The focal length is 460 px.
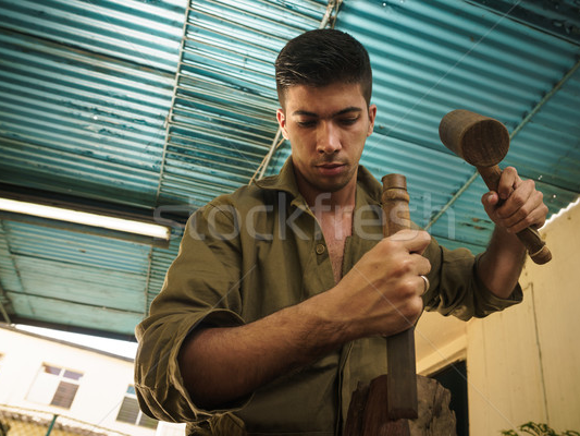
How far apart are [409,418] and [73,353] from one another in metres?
20.4

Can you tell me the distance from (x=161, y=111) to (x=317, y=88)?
3.43 metres

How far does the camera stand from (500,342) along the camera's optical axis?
4.81 metres

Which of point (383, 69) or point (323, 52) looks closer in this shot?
point (323, 52)

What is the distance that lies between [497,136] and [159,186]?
16.0 ft

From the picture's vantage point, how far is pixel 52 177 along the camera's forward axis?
578 cm

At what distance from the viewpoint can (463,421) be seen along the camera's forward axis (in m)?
5.22

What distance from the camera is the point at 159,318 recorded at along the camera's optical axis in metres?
1.16

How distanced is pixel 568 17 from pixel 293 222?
310cm

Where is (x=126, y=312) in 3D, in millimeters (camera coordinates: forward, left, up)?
(8941, 3140, -1812)

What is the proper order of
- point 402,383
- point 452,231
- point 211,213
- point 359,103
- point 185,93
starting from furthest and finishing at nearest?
point 452,231 → point 185,93 → point 359,103 → point 211,213 → point 402,383

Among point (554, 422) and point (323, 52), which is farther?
point (554, 422)

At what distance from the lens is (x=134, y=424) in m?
18.4

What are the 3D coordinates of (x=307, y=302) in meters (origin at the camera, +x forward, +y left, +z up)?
(1.06, -0.04, -0.20)

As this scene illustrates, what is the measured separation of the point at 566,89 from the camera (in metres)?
3.78

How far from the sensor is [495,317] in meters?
4.97

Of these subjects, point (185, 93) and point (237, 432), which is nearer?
point (237, 432)

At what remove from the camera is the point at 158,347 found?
3.50ft

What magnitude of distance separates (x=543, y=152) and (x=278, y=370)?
4171mm

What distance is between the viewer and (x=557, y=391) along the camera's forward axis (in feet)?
12.5

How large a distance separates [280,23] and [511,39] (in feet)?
6.11

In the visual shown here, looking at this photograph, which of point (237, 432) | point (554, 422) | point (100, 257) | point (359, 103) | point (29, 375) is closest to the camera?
point (237, 432)

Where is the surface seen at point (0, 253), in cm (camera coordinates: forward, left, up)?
(758, 468, -57)
